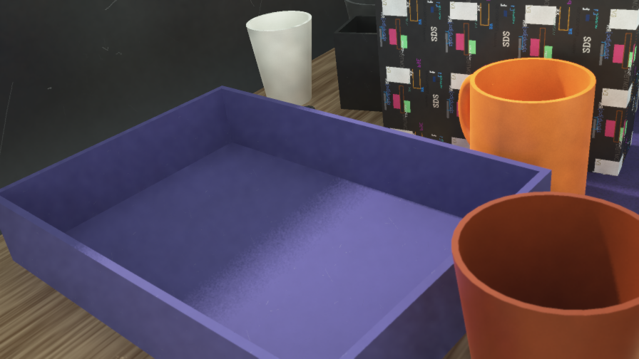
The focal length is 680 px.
<question>which one closer to camera, the surface at (495,170) or the cup @ (284,54)?</question>
<answer>the surface at (495,170)</answer>
<question>Estimate how far the cup @ (284,54) lies from the surface at (495,170) in the physical scene. (Unit: inches)</question>
<answer>approx. 11.5 inches</answer>
<question>Let me know the depth of the surface at (165,193). (Unit: inches)</question>
<answer>approx. 22.6 inches</answer>
